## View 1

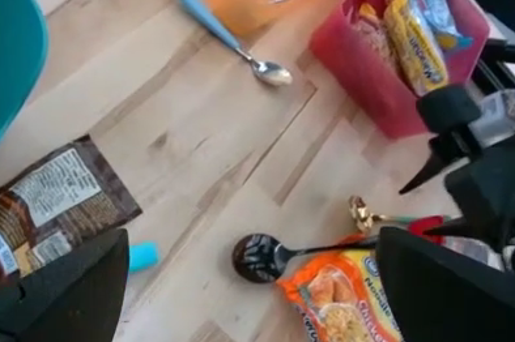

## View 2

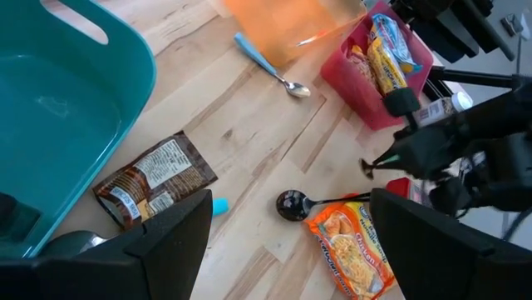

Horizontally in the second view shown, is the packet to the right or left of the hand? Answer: Left.
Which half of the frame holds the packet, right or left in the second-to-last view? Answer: Left.
